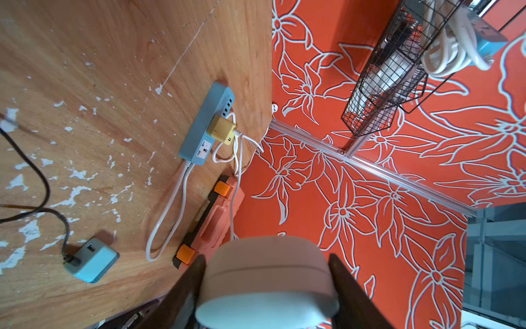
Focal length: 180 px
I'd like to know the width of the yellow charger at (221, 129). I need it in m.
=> 0.052 meters
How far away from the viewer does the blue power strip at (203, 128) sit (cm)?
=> 35.5 centimeters
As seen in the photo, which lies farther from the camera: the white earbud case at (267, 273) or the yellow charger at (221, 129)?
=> The yellow charger
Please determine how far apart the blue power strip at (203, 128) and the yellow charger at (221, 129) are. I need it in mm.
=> 36 millimeters
